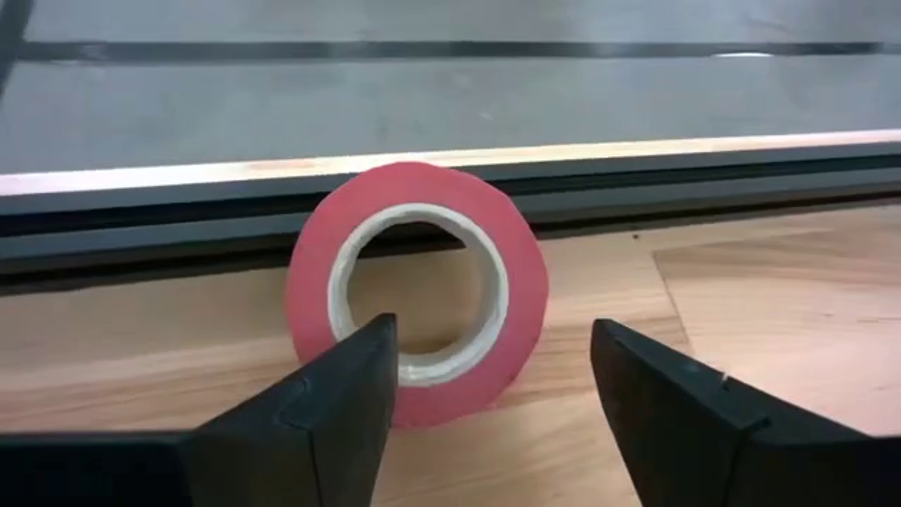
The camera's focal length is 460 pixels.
Work out how far the red tape roll at (420, 288) is from the camera's viewpoint. Answer in centimetres. Return JSON. -> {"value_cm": 17.7}
What lateral offset separates the red tape roll at (420, 288) from the gripper's fingertips, in centimetres? Return JSON. Positive means right. -> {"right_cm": -2.4}
